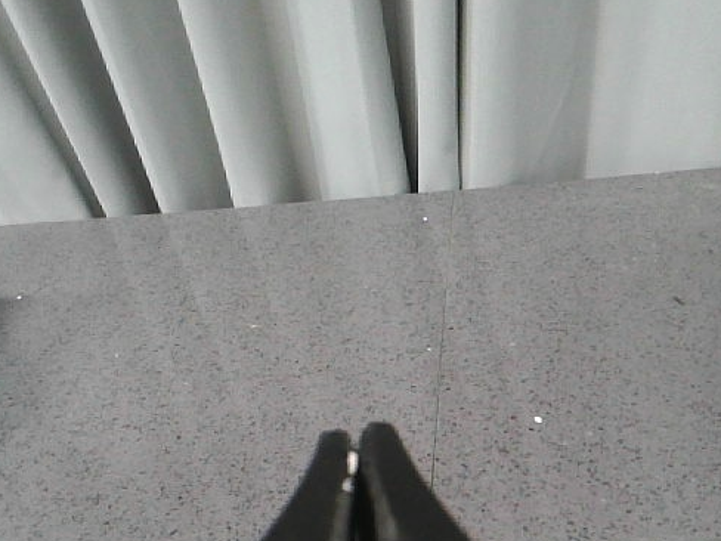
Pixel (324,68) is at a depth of 0.666 metres.
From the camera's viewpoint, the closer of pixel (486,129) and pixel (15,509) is pixel (15,509).
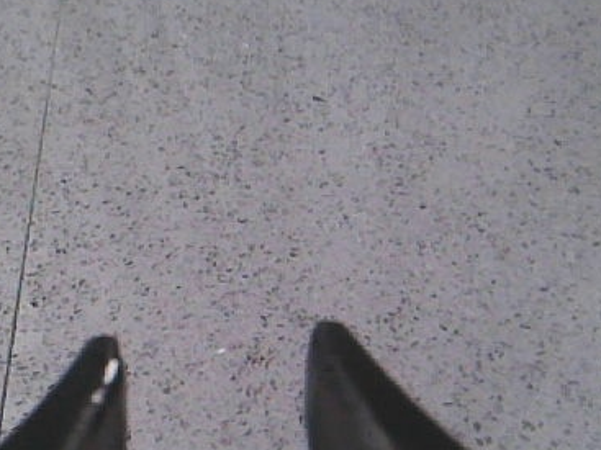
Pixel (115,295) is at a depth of 0.292 metres.
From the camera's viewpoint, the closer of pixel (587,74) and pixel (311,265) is pixel (311,265).
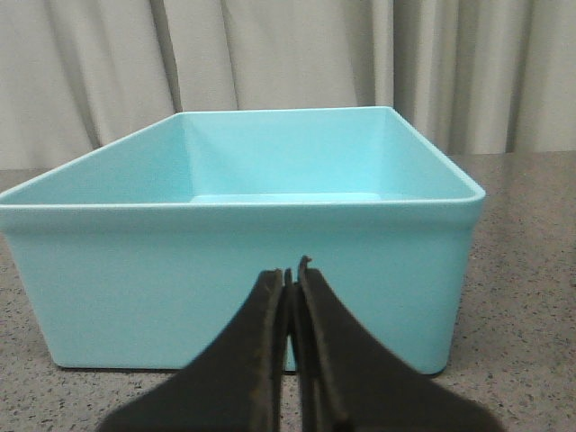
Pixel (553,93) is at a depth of 0.662 metres.
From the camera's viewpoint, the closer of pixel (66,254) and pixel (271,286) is pixel (271,286).
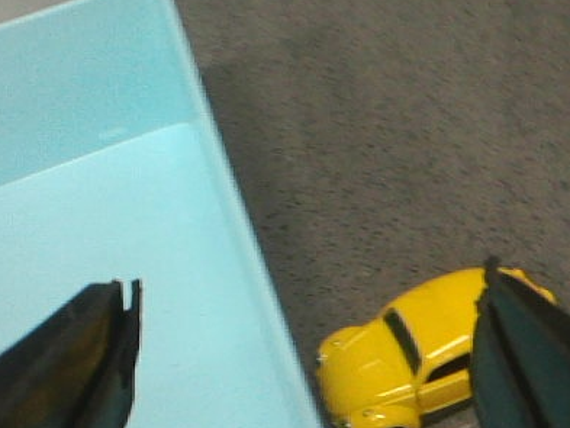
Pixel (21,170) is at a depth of 0.441 metres.
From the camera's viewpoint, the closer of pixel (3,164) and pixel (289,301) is pixel (289,301).
